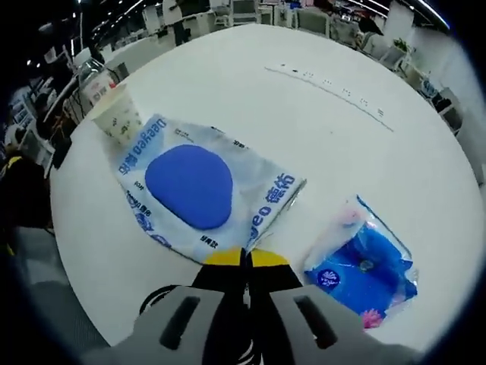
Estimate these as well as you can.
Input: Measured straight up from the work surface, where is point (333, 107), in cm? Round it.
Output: about 0 cm
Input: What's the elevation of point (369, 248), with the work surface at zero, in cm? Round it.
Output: about 4 cm
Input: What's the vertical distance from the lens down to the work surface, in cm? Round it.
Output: about 15 cm
